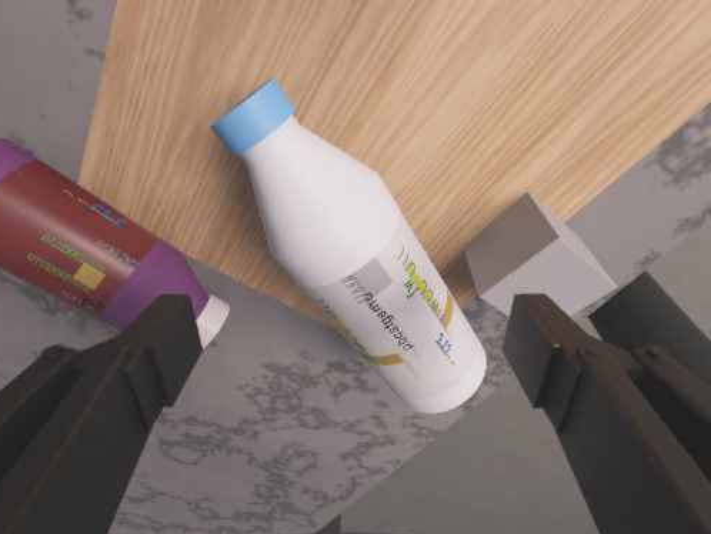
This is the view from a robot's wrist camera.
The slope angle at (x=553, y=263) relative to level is 0 degrees.
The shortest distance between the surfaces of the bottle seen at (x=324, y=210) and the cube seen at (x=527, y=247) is 13mm.
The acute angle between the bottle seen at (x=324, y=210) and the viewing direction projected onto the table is 35 degrees.
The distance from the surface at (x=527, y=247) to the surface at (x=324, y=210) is 91mm.
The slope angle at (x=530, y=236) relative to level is 90 degrees.
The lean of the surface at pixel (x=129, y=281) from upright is 45 degrees.
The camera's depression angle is 53 degrees.
